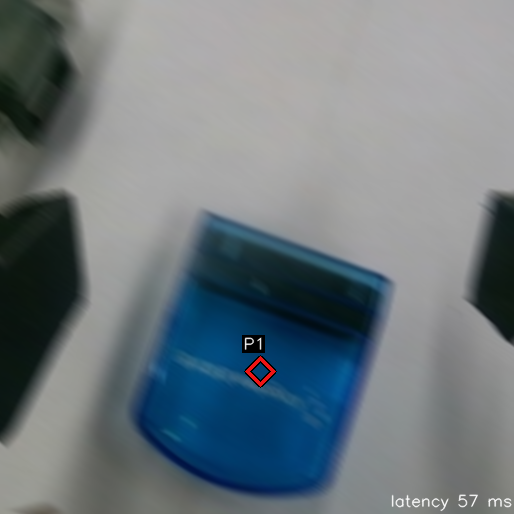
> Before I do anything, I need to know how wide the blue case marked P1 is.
49 millimetres
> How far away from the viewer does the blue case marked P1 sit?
110 millimetres
